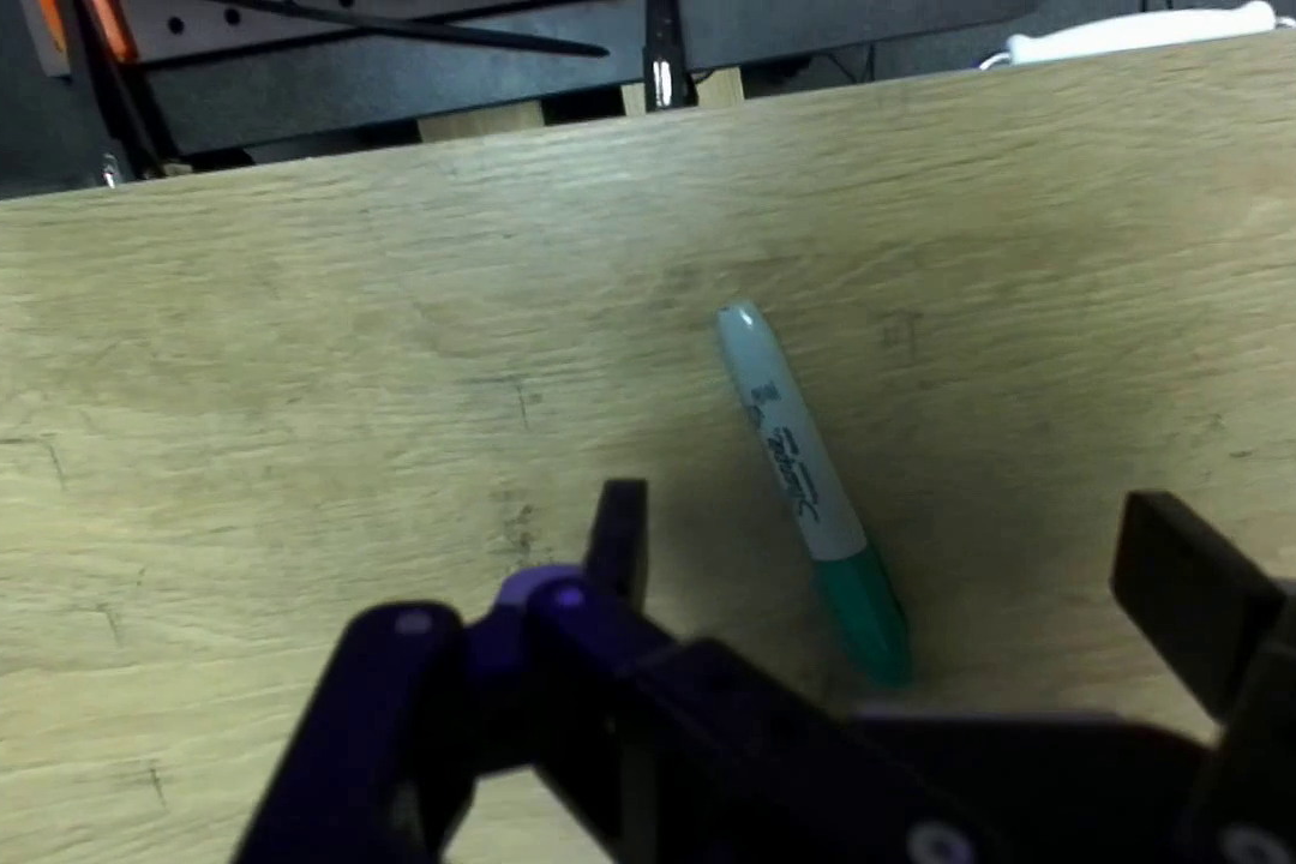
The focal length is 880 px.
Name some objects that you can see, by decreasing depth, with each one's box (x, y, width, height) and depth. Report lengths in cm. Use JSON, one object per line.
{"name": "green marker", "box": [716, 301, 196, 384], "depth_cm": 29.3}
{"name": "white plastic object", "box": [716, 301, 152, 261], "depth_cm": 28.9}

